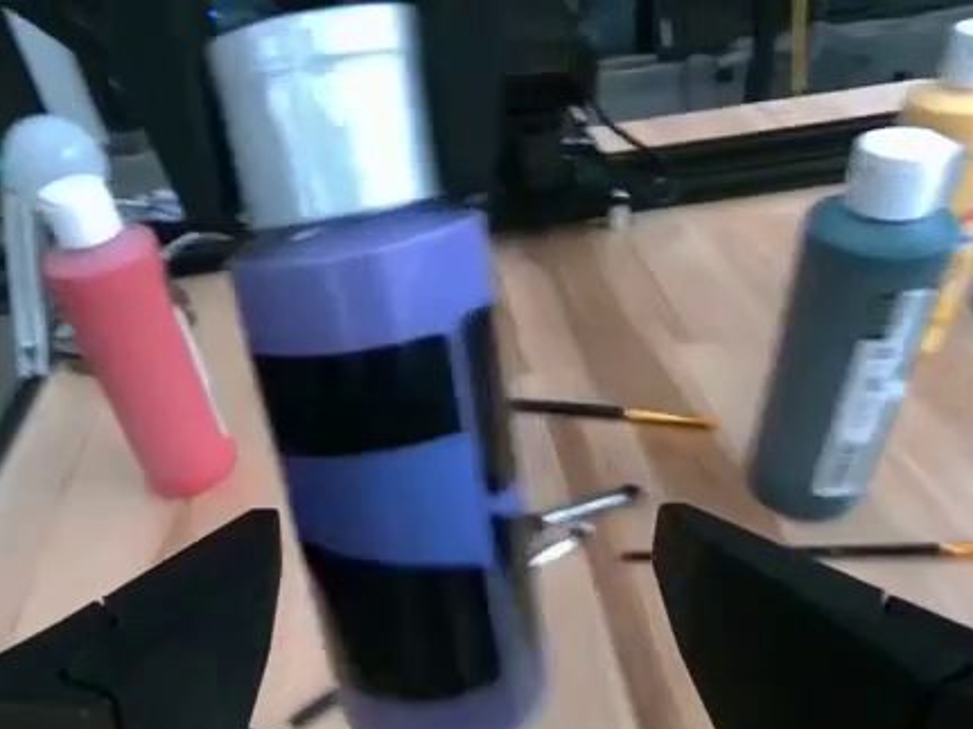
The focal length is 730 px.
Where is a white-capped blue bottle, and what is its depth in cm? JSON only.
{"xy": [881, 229], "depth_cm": 24.7}
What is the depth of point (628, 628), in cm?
29.9
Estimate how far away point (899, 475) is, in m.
0.340
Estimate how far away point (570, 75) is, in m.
0.479
